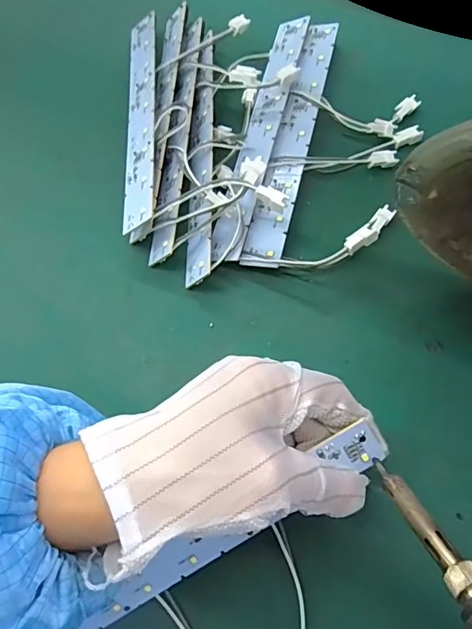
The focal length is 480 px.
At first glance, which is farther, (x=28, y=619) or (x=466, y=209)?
(x=466, y=209)

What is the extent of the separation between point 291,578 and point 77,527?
10.3 cm

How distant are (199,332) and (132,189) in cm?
9.9

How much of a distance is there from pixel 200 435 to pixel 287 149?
0.207m

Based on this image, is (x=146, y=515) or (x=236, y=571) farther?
(x=236, y=571)

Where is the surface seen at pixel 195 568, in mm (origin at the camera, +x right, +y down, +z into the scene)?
(-19, 116, 220)

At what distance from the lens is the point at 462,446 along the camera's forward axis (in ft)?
0.801

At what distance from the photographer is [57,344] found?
0.886ft

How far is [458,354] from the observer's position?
0.866 ft

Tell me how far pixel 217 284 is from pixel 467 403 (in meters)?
0.152

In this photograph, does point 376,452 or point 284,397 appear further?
point 376,452

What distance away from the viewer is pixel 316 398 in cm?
20.5

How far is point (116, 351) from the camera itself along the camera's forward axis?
0.276 meters

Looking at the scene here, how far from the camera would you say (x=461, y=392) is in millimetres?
254

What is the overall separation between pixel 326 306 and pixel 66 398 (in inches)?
5.91

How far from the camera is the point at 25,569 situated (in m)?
0.160

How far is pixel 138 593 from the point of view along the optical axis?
21.9 centimetres

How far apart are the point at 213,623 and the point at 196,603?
1.1 cm

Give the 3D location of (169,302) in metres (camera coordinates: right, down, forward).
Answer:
(-0.040, -0.007, 0.287)

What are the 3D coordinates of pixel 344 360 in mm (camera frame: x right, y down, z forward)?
(60, 25, 268)

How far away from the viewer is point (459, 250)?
0.816 ft

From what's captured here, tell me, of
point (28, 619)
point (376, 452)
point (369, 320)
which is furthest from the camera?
point (369, 320)

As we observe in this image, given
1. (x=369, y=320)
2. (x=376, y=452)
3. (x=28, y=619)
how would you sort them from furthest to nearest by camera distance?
(x=369, y=320) > (x=376, y=452) > (x=28, y=619)
